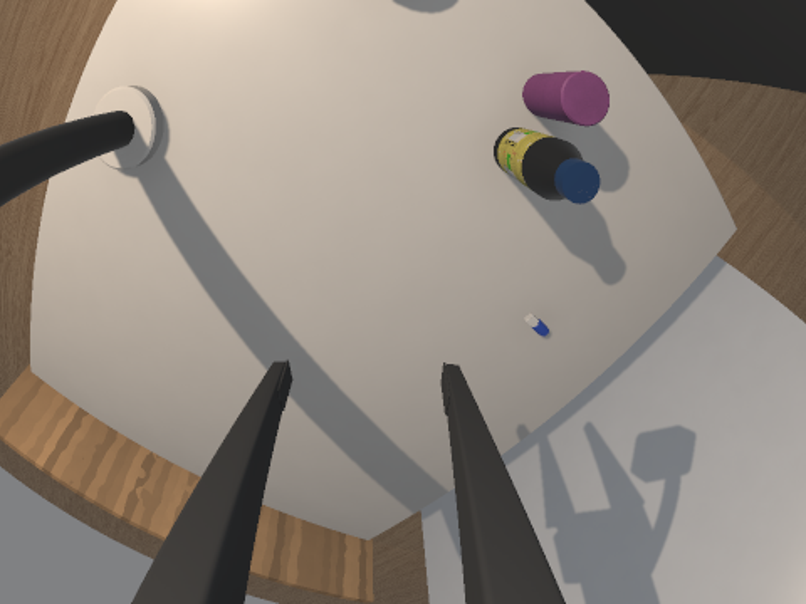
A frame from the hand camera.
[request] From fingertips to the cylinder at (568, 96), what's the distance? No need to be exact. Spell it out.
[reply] Twenty-five centimetres
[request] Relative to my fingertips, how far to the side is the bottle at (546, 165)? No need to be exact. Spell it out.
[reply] Twelve centimetres to the right
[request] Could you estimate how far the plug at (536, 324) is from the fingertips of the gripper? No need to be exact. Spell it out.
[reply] Thirty-four centimetres
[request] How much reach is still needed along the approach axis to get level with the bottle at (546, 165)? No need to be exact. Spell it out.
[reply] Fifteen centimetres
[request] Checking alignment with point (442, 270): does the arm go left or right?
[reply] Right
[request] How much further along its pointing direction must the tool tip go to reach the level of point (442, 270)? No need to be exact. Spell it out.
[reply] Twenty-six centimetres
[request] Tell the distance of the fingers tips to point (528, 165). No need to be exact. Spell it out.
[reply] Twenty-one centimetres
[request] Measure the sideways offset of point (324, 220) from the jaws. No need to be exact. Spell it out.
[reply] Six centimetres to the left
